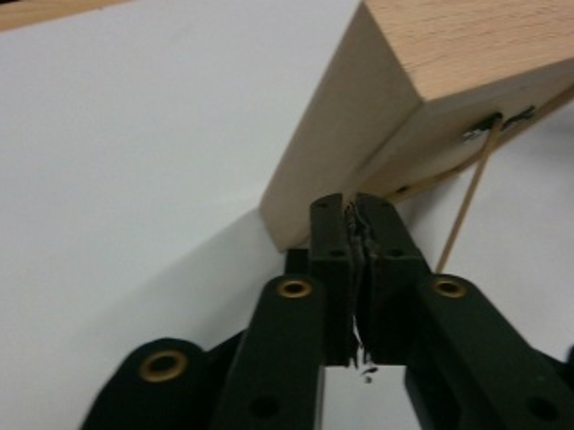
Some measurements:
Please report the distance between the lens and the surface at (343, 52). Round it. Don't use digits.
Nine centimetres.
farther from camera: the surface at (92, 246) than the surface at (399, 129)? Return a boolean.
True
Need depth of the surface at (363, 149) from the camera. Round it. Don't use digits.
Nine centimetres.
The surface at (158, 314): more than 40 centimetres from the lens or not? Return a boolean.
False
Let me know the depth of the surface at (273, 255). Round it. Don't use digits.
Eighteen centimetres.
